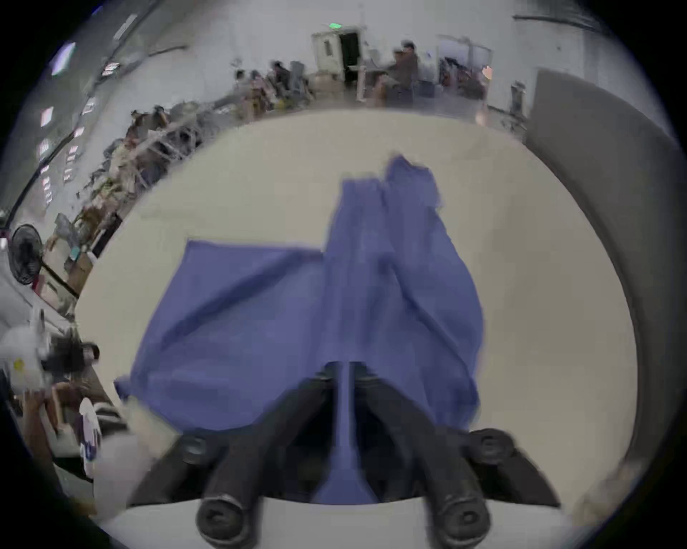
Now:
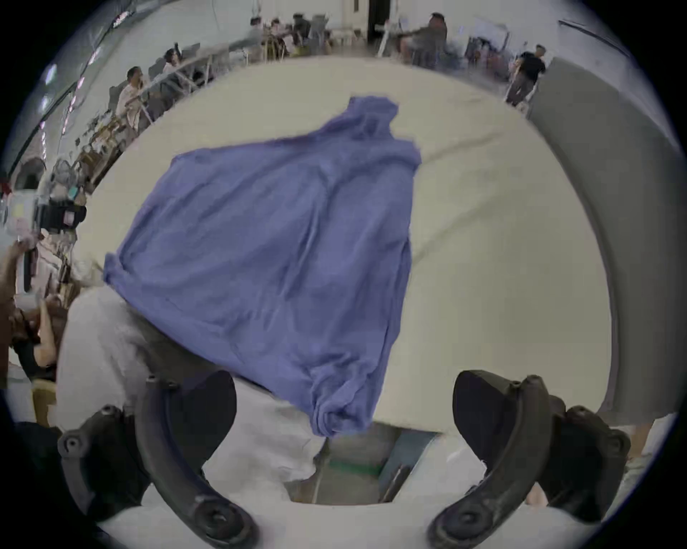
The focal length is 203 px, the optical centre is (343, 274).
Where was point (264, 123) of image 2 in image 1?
[261, 225]
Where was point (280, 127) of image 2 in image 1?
[282, 236]
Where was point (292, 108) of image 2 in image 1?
[292, 197]
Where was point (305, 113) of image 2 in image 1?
[309, 206]
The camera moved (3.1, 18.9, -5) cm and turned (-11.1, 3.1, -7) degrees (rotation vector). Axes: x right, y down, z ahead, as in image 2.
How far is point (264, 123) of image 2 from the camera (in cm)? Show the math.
Match in image 1: (261, 225)
Lens distortion: too large to triangulate
Depth by eye: about 38.7 cm
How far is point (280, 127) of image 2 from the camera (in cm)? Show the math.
Match in image 1: (282, 236)
Lens distortion: too large to triangulate
Depth by eye: about 37.2 cm
